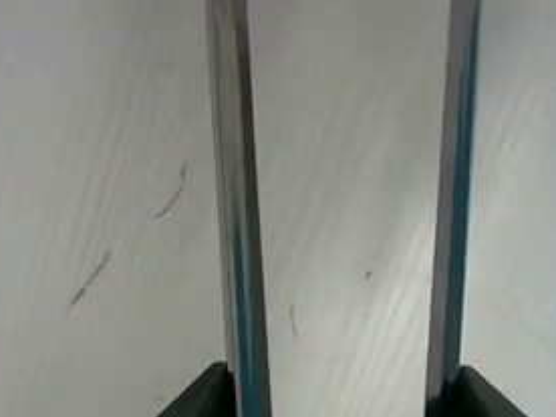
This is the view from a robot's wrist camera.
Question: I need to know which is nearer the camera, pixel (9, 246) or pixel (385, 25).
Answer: Pixel (385, 25)

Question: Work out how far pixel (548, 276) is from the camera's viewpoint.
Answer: 24.1 cm

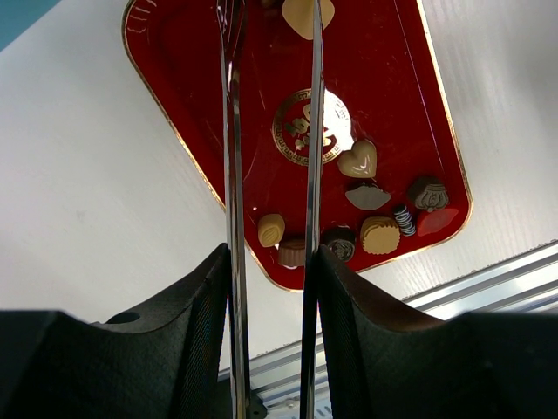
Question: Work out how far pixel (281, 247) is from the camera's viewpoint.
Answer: 27.5 cm

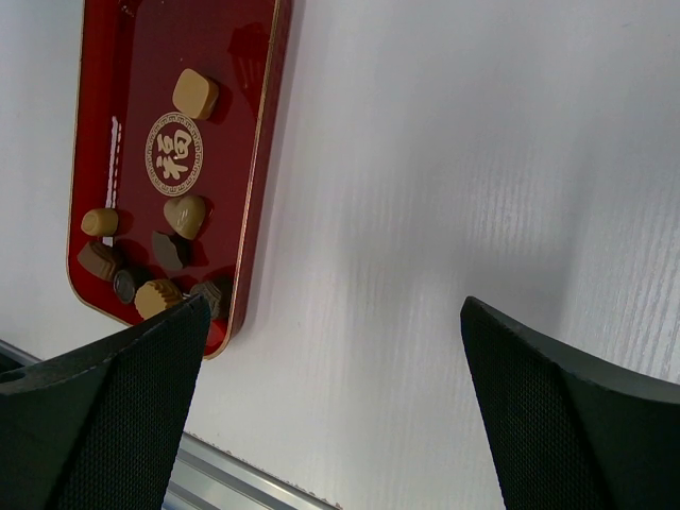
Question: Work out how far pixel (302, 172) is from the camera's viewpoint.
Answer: 23.2 cm

